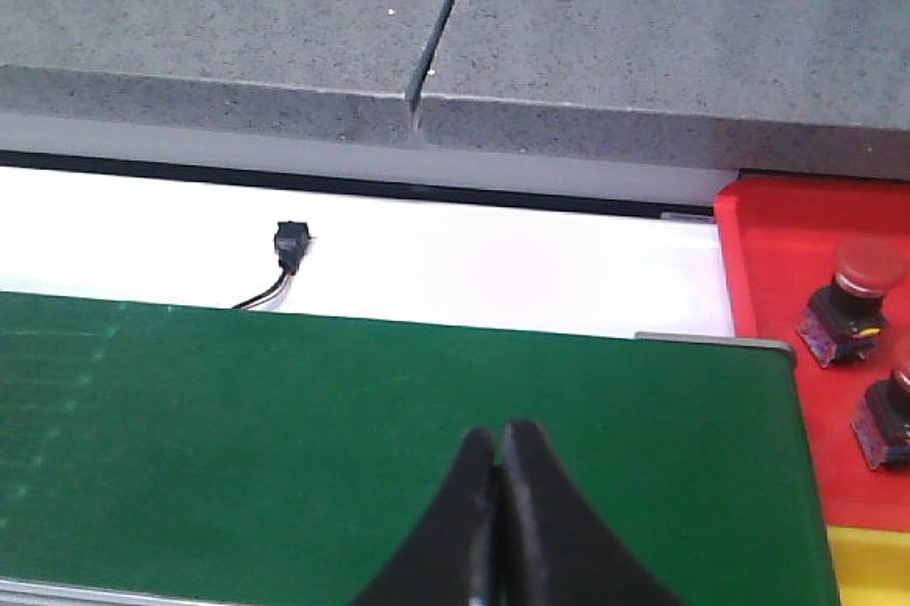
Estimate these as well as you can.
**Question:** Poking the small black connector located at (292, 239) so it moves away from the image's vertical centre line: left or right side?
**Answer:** right

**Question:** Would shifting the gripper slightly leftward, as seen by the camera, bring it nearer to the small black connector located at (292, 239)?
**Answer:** yes

